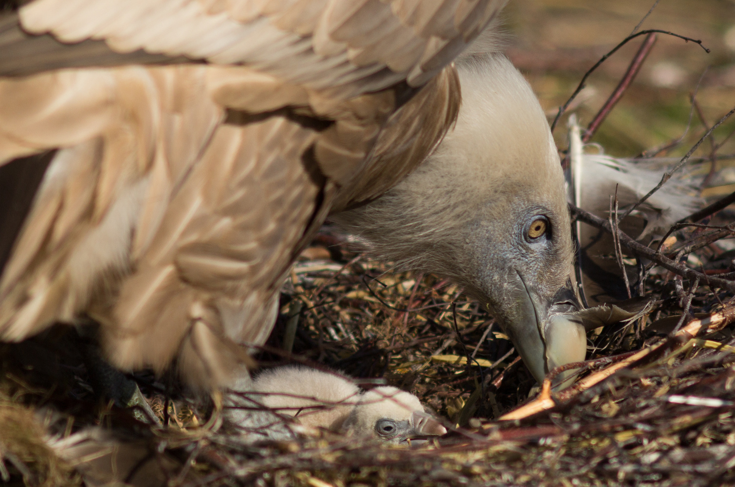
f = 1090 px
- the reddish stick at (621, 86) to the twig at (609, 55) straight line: 7.9cm
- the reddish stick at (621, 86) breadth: 0.6cm
